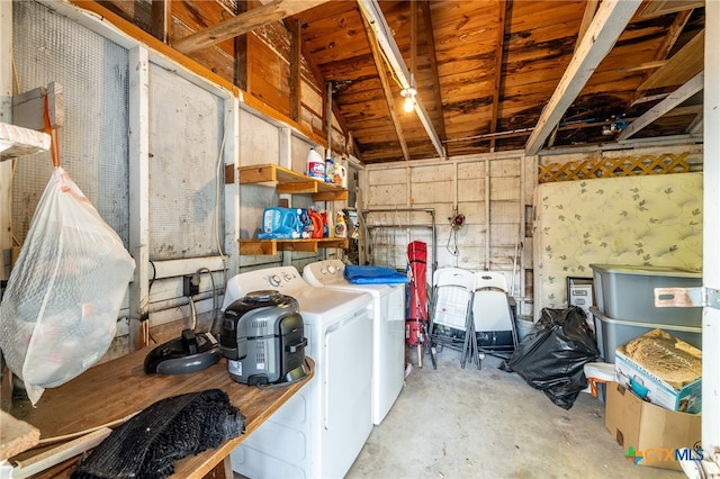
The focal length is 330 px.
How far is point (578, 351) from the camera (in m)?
2.362
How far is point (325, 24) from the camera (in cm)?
267.9
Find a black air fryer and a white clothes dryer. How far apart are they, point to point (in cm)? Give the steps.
Black air fryer: at (263, 339), depth ≈ 119.3 cm
White clothes dryer: at (380, 331), depth ≈ 207.1 cm
Offset across the image ≈ 52.2 cm
Depth offset = 207.1 - 119.3 = 87.8 cm
Straight-line distance = √(offset across the image² + depth offset²) = √(52.2² + 87.8²) = 102.1 cm
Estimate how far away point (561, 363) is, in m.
2.412
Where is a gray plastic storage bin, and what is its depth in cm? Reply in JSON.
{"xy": [640, 292], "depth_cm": 218.8}
